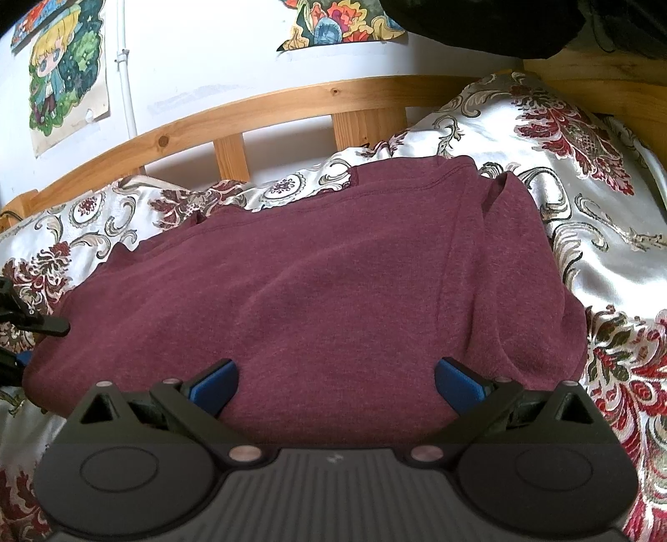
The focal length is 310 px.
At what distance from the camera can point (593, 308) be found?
139 millimetres

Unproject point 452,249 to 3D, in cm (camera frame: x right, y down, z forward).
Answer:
(7.6, -2.7, 19.4)

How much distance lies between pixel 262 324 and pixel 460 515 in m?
0.142

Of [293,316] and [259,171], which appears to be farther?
[259,171]

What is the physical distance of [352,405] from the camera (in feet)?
0.410

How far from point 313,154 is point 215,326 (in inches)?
15.51

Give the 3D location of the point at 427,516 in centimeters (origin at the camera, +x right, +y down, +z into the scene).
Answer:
(1.5, 3.7, 3.9)

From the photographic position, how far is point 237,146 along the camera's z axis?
0.423 metres

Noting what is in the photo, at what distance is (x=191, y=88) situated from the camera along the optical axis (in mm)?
420

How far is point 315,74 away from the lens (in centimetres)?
44.0

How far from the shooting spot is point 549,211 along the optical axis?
0.622 feet

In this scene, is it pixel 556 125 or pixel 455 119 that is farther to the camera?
pixel 455 119

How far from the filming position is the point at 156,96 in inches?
16.27

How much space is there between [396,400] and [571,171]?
0.253 metres

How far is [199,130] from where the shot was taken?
15.73 inches

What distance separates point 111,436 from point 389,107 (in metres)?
0.506

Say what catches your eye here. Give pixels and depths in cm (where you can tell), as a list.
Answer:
- maroon sweatshirt (317, 300): 17.6 cm
- floral satin bedspread (605, 234)
- wooden bed rail (292, 113): 40.9 cm

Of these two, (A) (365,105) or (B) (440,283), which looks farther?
(A) (365,105)
